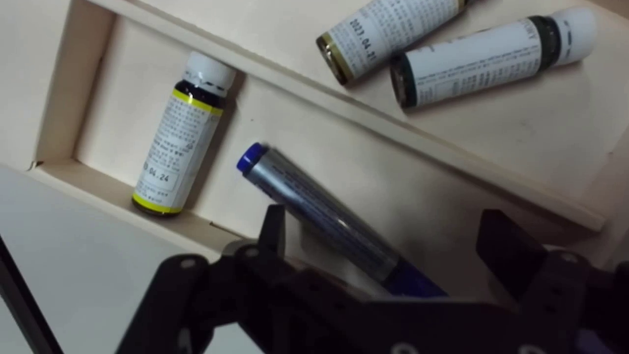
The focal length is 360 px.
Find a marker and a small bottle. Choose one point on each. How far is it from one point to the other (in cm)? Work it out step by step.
Marker: pixel (267, 168), depth ~ 16.7 cm
Small bottle: pixel (195, 106), depth ~ 15.8 cm
Difference across the image ~ 4.1 cm
Depth difference = 16.7 - 15.8 = 0.9 cm
Straight-line distance = sqrt(difference across the image**2 + depth difference**2) = sqrt(4.1**2 + 0.9**2) = 4.2 cm
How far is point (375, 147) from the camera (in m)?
0.176
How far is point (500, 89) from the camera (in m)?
0.166
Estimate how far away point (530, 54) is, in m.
0.142
